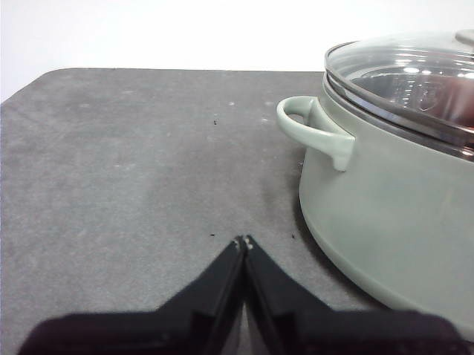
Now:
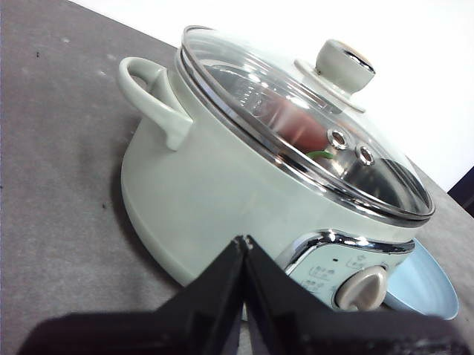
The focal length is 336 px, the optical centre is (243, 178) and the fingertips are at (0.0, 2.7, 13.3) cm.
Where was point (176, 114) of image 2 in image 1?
[336, 136]
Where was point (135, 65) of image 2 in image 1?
[289, 105]
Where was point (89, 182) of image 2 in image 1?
[276, 217]
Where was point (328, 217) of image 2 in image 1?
out of view
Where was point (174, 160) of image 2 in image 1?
[346, 180]
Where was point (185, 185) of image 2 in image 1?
[363, 202]
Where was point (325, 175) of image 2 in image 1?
out of view
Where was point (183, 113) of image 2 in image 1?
[342, 133]
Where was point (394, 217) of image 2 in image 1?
out of view
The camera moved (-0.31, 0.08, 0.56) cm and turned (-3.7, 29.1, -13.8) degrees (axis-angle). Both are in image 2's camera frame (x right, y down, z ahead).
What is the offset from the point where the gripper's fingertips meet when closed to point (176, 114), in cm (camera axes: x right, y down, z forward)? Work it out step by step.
Same point in image 1: (336, 136)
Lens distortion: small
Without the rotation = (336, 136) rotated by (3.7, -29.1, 13.8) degrees = (173, 117)
Disparity in x = 173 - 176 = -3 px, too small to triangulate
Estimated depth ~ 19.9 cm
Right of the camera = (x - centre x) * depth / focal length = (176 - 243) * 19.9 / 336 = -4.0 cm
Down from the camera = (y - centre y) * depth / focal length = (114 - 178) * 19.9 / 336 = -3.8 cm
From the fingertips = (right, down, depth) - fingertips = (-4.0, -3.8, 19.9) - (0.0, 2.7, 13.3) = (-4.0, -6.5, 6.6) cm
Is that point where the fingertips would close? no
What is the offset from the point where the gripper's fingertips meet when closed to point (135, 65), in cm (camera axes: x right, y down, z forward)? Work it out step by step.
Same point in image 1: (289, 105)
Lens distortion: small
Without the rotation = (289, 105) rotated by (3.7, -29.1, 13.8) degrees = (134, 70)
Disparity in y = 70 - 65 = 5 px, too small to triangulate
Estimated depth ~ 22.5 cm
Right of the camera = (x - centre x) * depth / focal length = (135 - 243) * 22.5 / 336 = -7.2 cm
Down from the camera = (y - centre y) * depth / focal length = (65 - 178) * 22.5 / 336 = -7.6 cm
From the fingertips = (right, down, depth) - fingertips = (-7.2, -7.6, 22.5) - (0.0, 2.7, 13.3) = (-7.2, -10.3, 9.2) cm
Is that point where the fingertips would close? no
